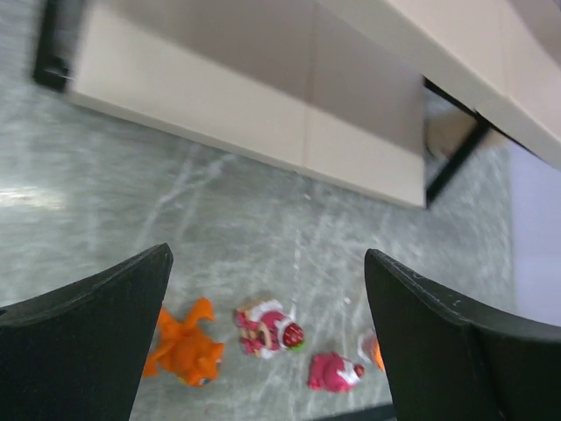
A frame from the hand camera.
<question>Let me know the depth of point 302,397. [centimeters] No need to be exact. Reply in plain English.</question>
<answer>The picture puts point 302,397 at a depth of 38 centimeters.</answer>
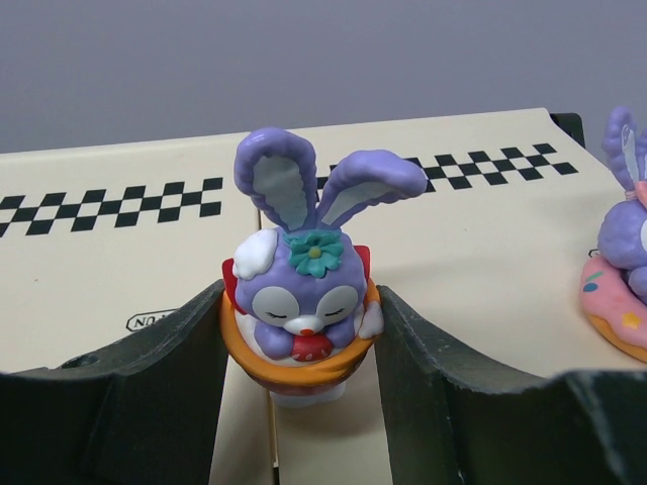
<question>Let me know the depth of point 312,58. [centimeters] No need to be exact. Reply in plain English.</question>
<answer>The picture puts point 312,58 at a depth of 43 centimeters.</answer>
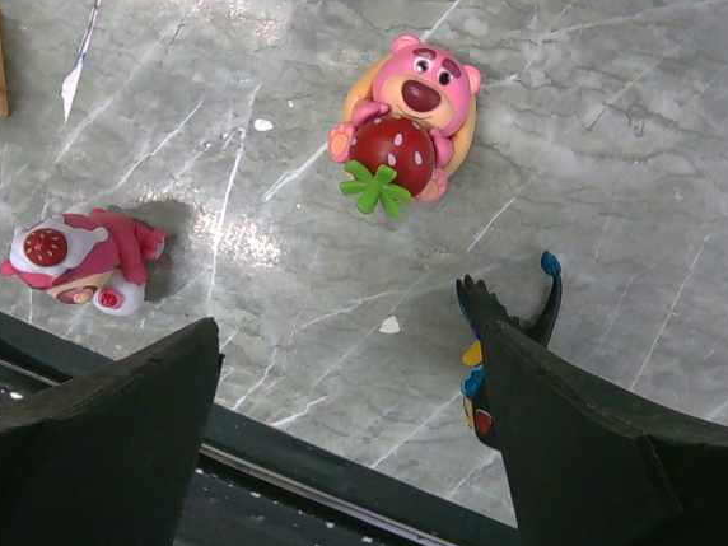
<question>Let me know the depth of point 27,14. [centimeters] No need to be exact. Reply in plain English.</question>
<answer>The picture puts point 27,14 at a depth of 22 centimeters.</answer>
